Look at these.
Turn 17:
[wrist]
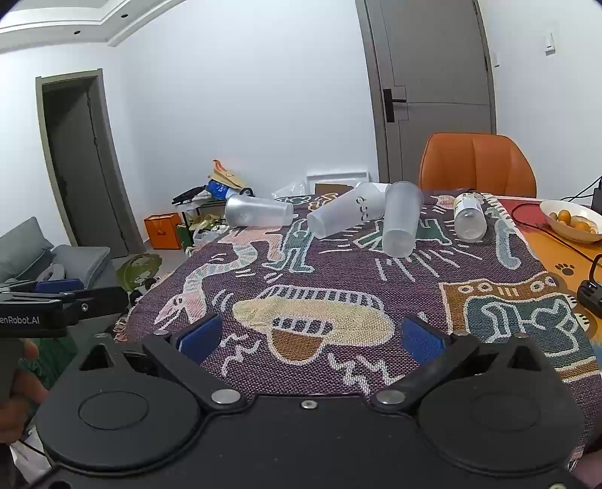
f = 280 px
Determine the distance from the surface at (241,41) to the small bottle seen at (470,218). approx 204.5 centimetres
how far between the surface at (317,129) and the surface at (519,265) About 173.0 centimetres, straight-line.
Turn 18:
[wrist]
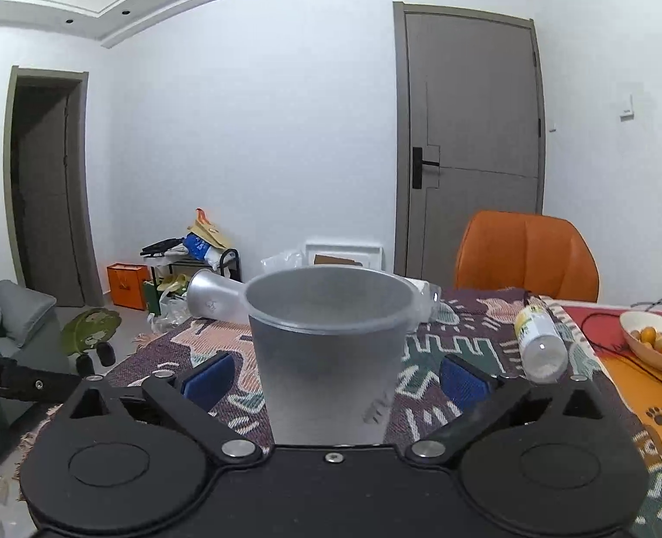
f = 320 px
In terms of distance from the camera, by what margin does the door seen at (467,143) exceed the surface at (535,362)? It's 123.3 centimetres farther away.
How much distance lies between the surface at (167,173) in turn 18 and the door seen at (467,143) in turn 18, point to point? The distance is about 191.8 centimetres.
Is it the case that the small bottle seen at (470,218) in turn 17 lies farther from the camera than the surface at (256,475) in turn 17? yes
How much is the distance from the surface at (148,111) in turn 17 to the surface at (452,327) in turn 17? It comes to 273.7 centimetres.
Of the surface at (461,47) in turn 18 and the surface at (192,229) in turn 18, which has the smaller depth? The surface at (461,47) in turn 18, by the look of it.
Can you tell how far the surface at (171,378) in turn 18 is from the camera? Roughly 9.2 centimetres from the viewpoint.
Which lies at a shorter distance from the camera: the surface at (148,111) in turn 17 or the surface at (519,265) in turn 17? The surface at (519,265) in turn 17 is the nearer one.
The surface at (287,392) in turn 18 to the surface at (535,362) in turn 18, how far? Close to 32.5 centimetres.
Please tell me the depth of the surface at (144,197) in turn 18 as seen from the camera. I'd say 207.2 centimetres.
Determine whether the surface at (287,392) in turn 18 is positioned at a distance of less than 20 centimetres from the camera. yes
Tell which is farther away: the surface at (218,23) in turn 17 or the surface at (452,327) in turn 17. The surface at (218,23) in turn 17, it's more distant.
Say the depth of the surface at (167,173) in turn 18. Estimated at 197.8 centimetres.
